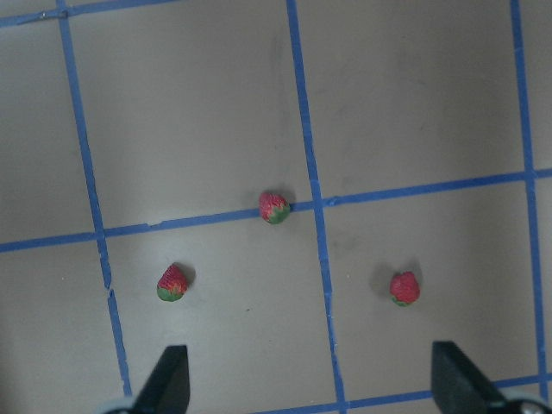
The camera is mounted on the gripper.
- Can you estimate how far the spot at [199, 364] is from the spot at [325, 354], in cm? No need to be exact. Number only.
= 14
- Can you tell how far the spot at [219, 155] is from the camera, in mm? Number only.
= 435
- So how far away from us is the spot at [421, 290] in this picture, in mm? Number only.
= 451
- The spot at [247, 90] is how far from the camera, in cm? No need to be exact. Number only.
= 43
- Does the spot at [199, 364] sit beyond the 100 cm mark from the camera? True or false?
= False.
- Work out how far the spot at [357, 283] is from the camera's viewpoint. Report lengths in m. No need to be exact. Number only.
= 0.45
